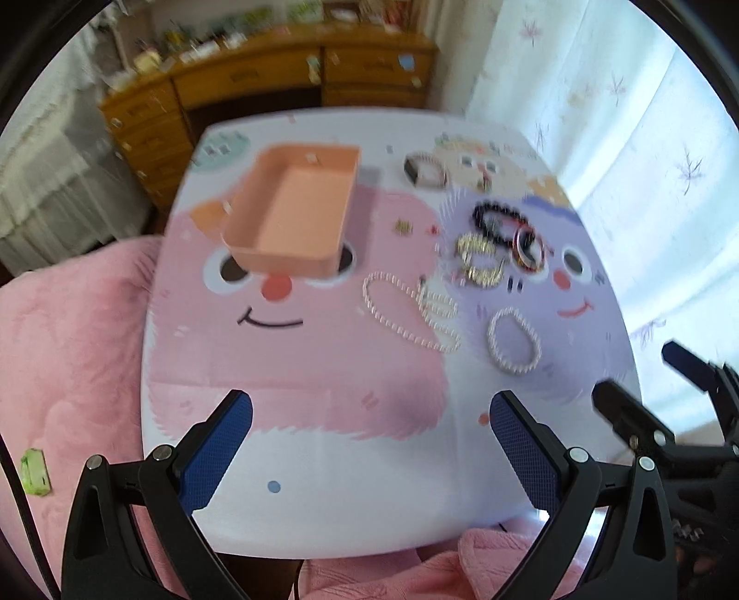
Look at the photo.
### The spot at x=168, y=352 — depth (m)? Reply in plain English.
I'd say 0.254 m.

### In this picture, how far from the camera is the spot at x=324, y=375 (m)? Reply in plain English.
Looks like 0.262 m.

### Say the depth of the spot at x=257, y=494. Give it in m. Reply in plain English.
It's roughly 0.212 m from the lens.

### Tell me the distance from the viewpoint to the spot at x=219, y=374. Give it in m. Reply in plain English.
Depth: 0.252 m.

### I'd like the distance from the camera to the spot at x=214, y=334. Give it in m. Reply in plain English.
It's roughly 0.266 m from the lens.

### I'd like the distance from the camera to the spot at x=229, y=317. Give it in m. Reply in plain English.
The spot at x=229, y=317 sits about 0.275 m away.

